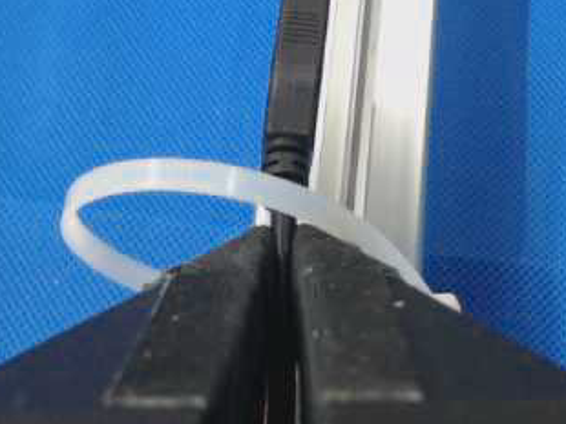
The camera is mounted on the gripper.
camera depth of the spot at pixel (x=501, y=222) ... 23.1 cm
the spot at pixel (x=143, y=233) depth from viewpoint ... 23.1 cm
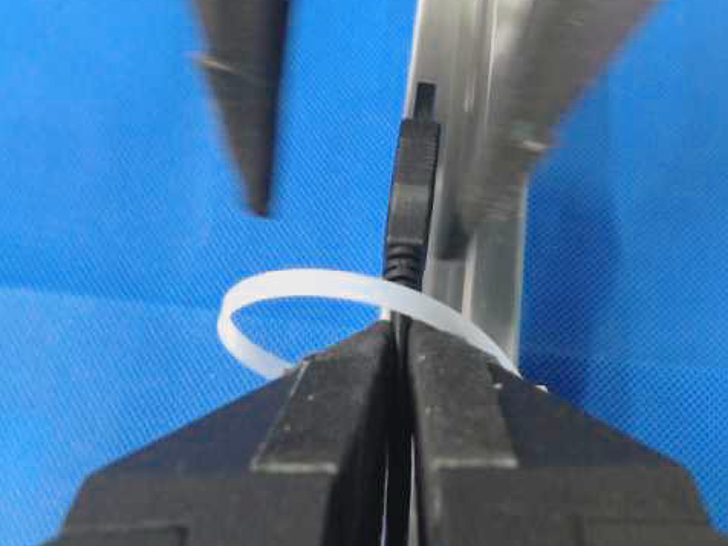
camera depth of the spot at pixel (x=586, y=505) ... 7.8 cm
the spot at pixel (x=103, y=77) depth from viewpoint ... 26.9 cm
